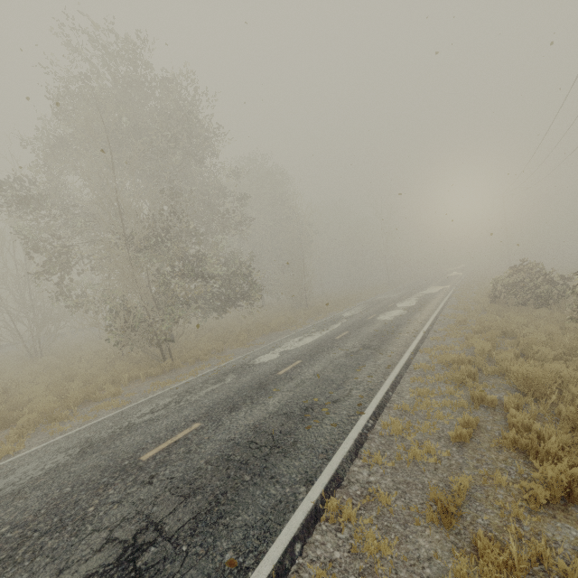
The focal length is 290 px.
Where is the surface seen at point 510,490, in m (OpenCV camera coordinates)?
(3.35, 3.05, 4.37)

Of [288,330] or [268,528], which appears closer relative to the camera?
[268,528]

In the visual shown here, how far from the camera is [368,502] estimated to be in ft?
14.7

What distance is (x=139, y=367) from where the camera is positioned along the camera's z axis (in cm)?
1370

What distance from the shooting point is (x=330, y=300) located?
32.2 meters

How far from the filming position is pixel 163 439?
6.68 metres

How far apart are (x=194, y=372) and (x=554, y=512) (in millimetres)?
11563

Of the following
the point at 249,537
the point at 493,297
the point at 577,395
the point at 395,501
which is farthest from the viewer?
the point at 493,297

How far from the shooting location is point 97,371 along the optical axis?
13.7 meters

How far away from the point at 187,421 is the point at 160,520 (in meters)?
3.17

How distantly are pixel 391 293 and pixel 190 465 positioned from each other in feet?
101

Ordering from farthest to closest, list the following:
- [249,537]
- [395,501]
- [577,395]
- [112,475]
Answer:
[577,395] > [112,475] > [395,501] > [249,537]

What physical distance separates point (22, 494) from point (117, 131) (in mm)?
15142

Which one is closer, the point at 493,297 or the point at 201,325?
the point at 493,297

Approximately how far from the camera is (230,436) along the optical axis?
21.1 ft

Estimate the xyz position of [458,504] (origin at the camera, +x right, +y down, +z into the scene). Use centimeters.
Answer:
(228, 290, 389)

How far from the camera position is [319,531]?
13.3 feet

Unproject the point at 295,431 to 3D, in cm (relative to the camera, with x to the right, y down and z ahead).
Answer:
(15, 315, 639)

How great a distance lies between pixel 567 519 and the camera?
382cm

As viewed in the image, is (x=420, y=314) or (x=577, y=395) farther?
(x=420, y=314)

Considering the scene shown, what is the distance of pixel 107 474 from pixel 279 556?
3942 mm

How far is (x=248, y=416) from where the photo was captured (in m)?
7.26

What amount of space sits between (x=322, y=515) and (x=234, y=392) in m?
5.19
